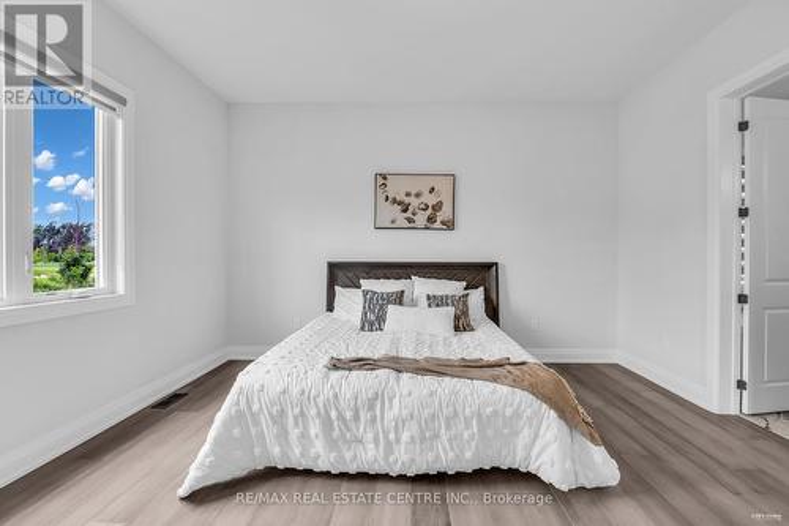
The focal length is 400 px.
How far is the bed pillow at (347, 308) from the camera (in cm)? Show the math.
Endpoints: (355, 288), (355, 325)
Actual size ≈ 37.8 cm
Apparent size = 325 - 288 = 37 px
Distance = focal length * actual size / apparent size = 400 * 37.8 / 37 = 408.6 cm
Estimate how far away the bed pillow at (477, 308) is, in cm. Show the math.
Endpoints: (475, 288), (479, 324)
Actual size ≈ 36.6 cm
Apparent size = sqrt((479 - 475)^2 + (324 - 288)^2) = 36 px
Distance = focal length * actual size / apparent size = 400 * 36.6 / 36 = 406.7 cm
